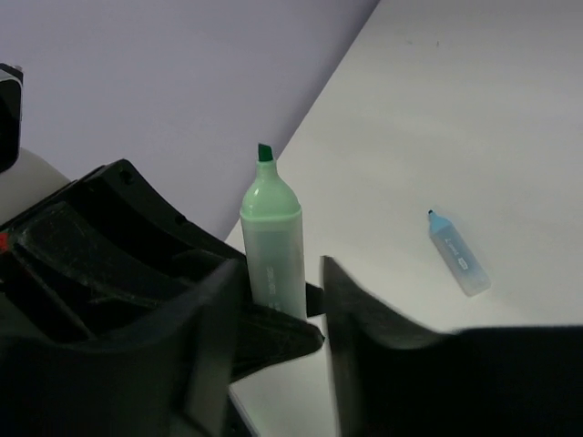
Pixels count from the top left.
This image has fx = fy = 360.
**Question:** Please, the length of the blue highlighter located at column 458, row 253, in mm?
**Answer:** 100 mm

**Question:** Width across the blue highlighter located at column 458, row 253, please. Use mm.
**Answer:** 25 mm

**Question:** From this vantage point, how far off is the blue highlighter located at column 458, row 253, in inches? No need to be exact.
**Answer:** 14 in

